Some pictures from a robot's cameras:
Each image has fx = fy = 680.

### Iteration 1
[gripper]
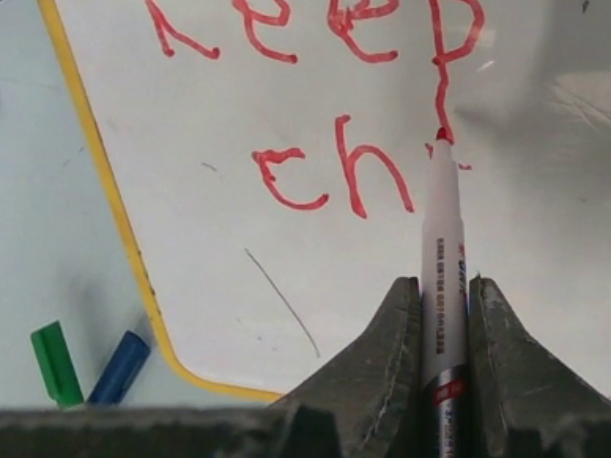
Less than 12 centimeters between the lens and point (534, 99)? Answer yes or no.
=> No
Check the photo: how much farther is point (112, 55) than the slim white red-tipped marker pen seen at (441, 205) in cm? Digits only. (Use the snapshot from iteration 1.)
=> 7.3

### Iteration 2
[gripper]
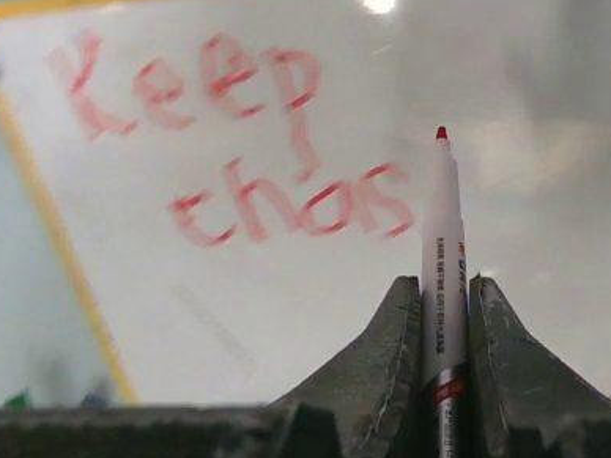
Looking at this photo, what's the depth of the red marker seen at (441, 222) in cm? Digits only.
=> 15.3
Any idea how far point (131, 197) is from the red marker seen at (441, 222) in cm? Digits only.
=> 18.4

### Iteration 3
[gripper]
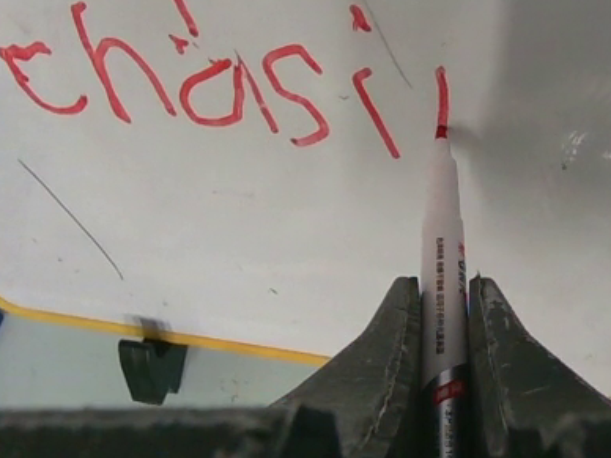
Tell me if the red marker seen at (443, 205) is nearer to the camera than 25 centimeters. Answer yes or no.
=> Yes

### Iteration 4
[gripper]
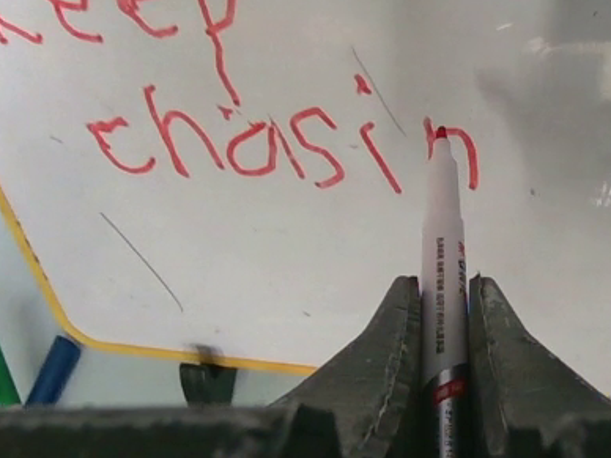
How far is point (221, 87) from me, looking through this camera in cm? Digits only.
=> 24.3
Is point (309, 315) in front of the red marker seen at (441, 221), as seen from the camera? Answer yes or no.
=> No

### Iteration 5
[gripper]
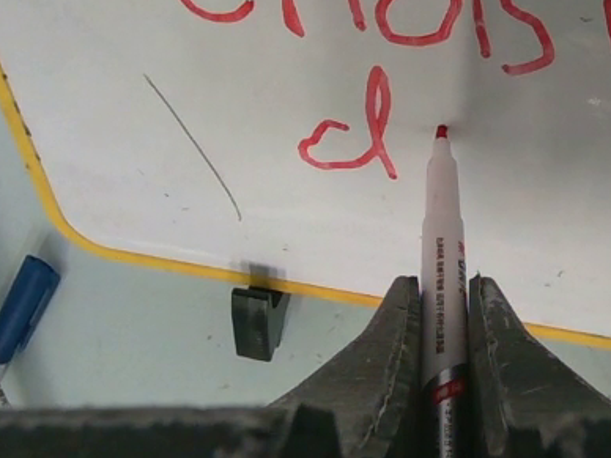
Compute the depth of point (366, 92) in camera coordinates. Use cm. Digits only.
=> 19.3
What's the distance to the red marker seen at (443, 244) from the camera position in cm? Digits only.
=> 14.2
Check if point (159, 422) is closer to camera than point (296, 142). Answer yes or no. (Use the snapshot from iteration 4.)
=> Yes
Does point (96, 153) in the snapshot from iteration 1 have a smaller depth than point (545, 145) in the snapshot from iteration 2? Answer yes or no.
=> No
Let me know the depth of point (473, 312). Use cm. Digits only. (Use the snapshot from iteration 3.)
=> 11.7
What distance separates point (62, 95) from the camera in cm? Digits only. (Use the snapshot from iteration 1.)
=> 40.4
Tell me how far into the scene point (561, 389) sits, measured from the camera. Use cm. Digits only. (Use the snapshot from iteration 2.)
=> 8.1
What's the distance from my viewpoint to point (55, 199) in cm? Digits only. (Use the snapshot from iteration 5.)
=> 26.3
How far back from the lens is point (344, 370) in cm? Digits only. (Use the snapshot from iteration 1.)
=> 9.3
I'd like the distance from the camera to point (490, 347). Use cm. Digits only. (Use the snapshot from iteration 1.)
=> 9.7
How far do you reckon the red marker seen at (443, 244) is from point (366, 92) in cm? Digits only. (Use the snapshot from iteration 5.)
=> 6.8
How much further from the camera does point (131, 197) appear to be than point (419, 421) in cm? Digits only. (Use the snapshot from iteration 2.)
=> 20.3
